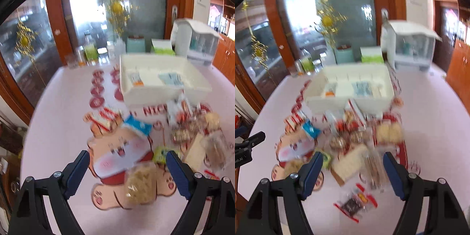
The range from the camera to the blue pack @ 137,124 is 11.2 inches.
Ranking the teal canister @ 135,45 and the white bin @ 163,94 by depth, the farther comes out as the teal canister.
Measured from the camera, the spot at 91,195 is 8.2 inches away.
